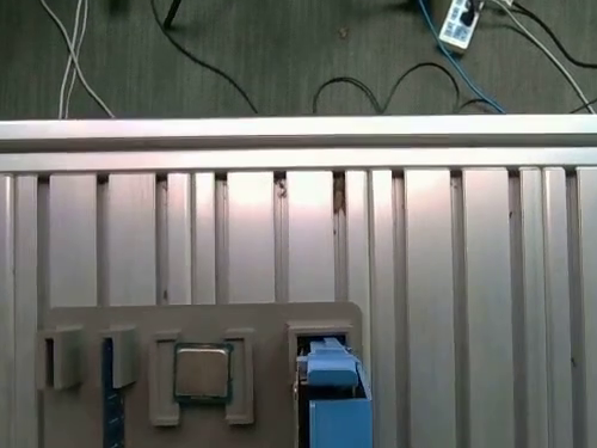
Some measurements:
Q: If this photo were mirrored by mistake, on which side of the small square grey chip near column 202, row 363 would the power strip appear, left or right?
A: left
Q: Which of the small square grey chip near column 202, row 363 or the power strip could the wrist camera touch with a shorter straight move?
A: the small square grey chip
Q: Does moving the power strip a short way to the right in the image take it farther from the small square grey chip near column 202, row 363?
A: yes
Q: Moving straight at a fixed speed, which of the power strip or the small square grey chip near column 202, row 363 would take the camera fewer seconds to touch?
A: the small square grey chip
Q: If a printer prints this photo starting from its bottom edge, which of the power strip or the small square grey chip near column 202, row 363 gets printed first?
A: the small square grey chip
